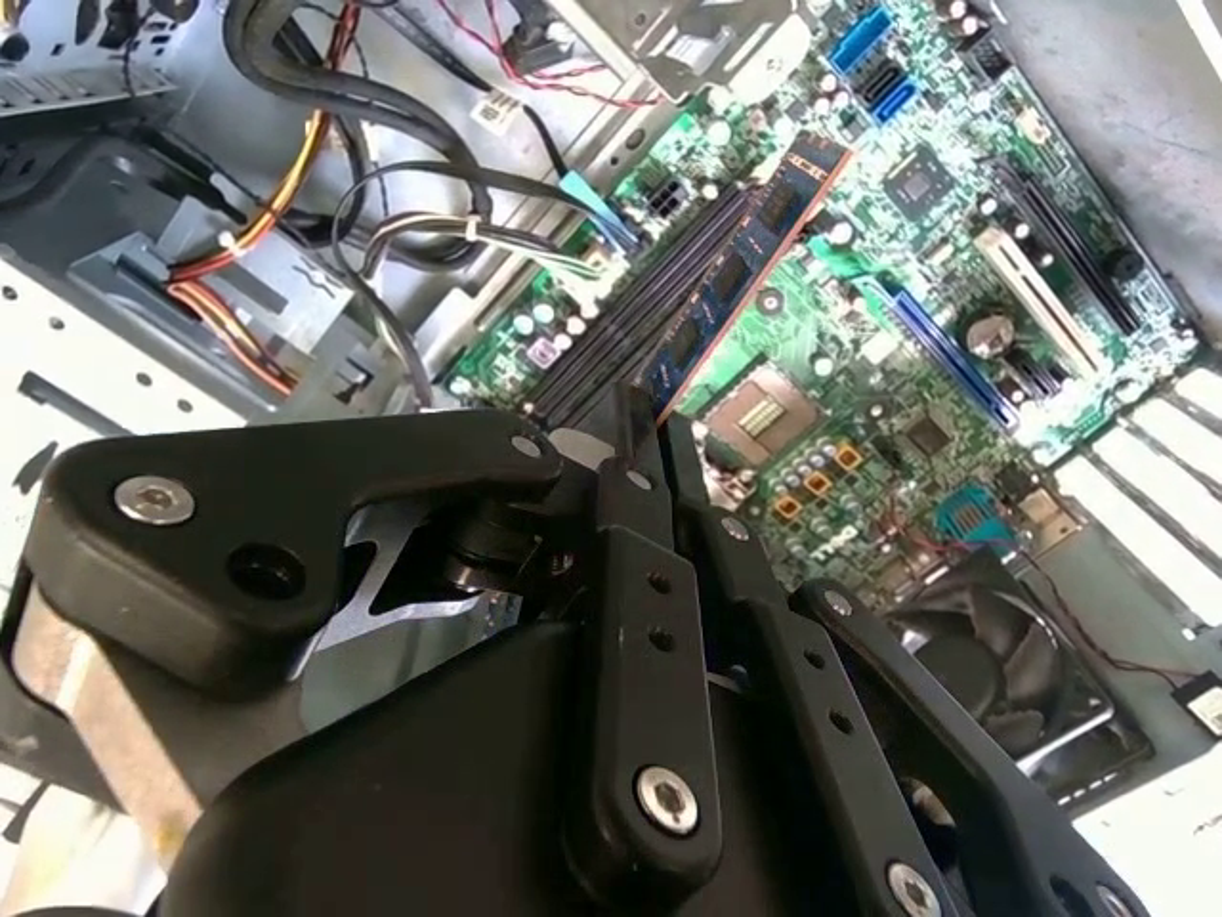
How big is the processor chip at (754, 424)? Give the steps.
Physical span: about 3.9 cm
Endpoints: (734, 448), (791, 384)
Apparent span = sqrt((791 - 734)^2 + (448 - 384)^2) = 86 px
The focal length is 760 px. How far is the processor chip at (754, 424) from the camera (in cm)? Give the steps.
Distance = focal length * physical span / apparent span = 760 * 3.9 / 86 = 34.5 cm
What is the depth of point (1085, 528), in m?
0.333
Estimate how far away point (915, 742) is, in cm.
9.6
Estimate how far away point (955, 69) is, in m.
0.278
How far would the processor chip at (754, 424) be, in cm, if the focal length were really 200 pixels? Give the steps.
Distance = focal length * physical span / apparent span = 200 * 3.9 / 86 = 9.1 cm
